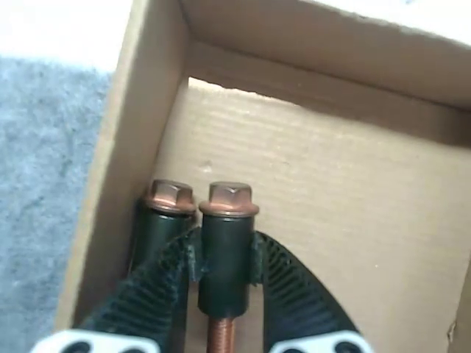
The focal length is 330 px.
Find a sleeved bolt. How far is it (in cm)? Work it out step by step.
Location: (222, 290)
Opposite edges: (201, 267), (251, 267)
Size in the image = 251 - 201 = 50 px
Real size ≈ 1.8 cm
Depth = focal length · real size / size in the image = 330 · 1.8 / 50 = 11.9 cm
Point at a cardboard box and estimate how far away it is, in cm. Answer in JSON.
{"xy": [125, 140], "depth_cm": 9.5}
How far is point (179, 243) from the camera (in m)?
0.112
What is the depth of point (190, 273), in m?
0.109
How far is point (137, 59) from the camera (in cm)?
8.9
